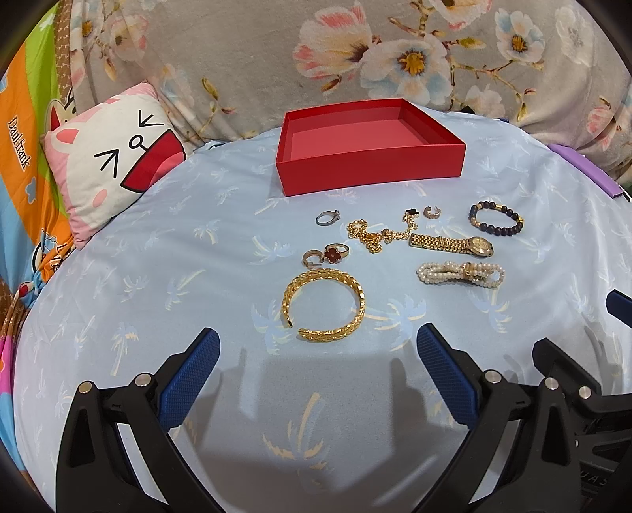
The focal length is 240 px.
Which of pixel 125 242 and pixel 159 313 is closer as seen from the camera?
pixel 159 313

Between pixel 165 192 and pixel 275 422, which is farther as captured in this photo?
pixel 165 192

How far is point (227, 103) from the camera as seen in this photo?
1.603 feet

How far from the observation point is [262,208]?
0.286 meters

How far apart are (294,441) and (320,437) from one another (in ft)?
0.048

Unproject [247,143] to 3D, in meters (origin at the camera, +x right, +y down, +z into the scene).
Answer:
(-0.151, -0.250, 0.480)

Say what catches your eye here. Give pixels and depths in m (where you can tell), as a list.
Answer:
- empty red box (367, 174): 0.278 m
- gold bangle (322, 306)
- gold watch (454, 243): 0.190 m
- dark bead bracelet (496, 219)
- cat-face pillow (115, 158)
- gold chain (375, 235)

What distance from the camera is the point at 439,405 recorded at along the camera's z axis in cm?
10.3

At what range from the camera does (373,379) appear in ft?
0.407

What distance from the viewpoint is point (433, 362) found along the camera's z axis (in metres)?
0.091

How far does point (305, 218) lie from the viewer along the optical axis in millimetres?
256

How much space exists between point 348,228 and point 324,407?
159mm

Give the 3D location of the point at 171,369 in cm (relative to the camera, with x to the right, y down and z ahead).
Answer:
(-5.5, 4.3, 7.2)

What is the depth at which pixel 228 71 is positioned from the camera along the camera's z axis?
0.419m

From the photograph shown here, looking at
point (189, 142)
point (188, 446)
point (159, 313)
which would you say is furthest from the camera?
point (189, 142)

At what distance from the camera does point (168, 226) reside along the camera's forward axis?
30.1 centimetres

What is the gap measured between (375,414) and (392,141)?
1.284 ft

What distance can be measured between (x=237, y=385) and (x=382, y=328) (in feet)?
0.326
